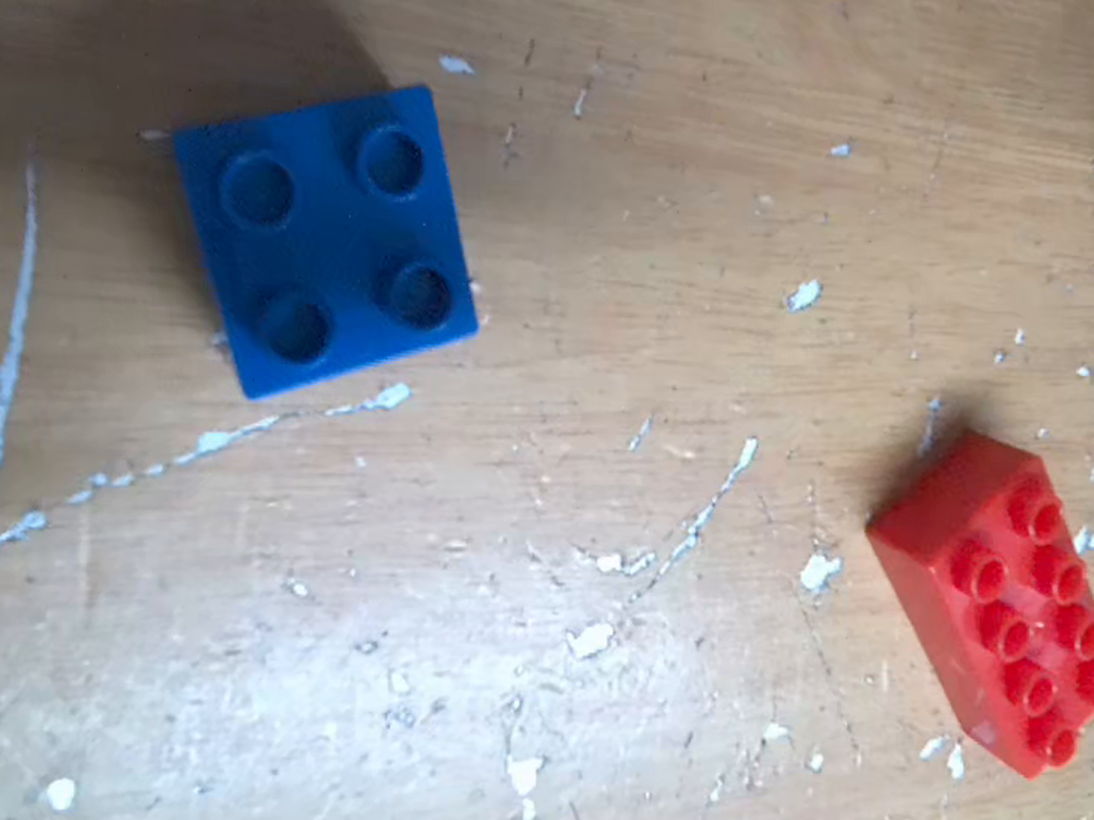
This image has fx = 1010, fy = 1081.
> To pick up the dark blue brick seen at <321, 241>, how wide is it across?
Roughly 3.1 centimeters.
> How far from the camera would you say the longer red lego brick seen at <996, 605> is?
About 20.2 centimeters from the camera.
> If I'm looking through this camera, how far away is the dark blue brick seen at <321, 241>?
12.6 centimeters.
